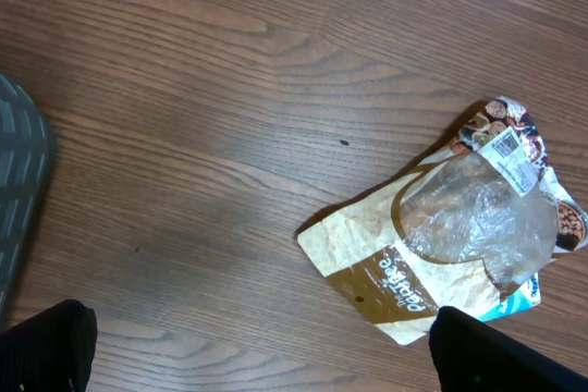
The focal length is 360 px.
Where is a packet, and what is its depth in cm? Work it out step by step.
Location: (444, 243)
Endpoints: (358, 310), (554, 174)
Span in pixels = sqrt((554 - 358)^2 + (310 - 174)^2) = 239 px
Actual span ≈ 20.1 cm
Distance from the camera = focal length * actual span / span in pixels = 360 * 20.1 / 239 = 30.3 cm
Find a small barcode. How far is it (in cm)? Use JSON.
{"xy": [504, 145], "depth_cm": 28.7}
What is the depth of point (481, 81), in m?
0.32
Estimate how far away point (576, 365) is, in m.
0.36
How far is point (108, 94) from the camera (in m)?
0.29
